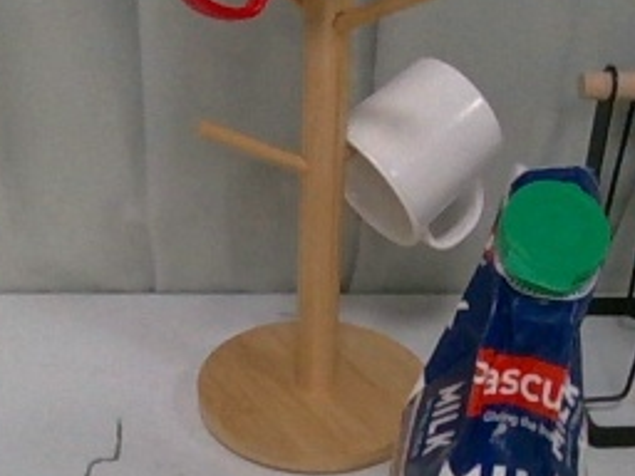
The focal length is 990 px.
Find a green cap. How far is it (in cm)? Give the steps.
Pixel: (554, 234)
Edge pixels: (497, 236), (608, 236)
Size in the image = 608 − 497 = 111 px
Real size ≈ 3.0 cm
Depth = focal length × real size / size in the image = 990 × 3.0 / 111 = 26.8 cm
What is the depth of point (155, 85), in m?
0.528
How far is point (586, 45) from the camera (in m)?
0.540
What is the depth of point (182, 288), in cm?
63.0
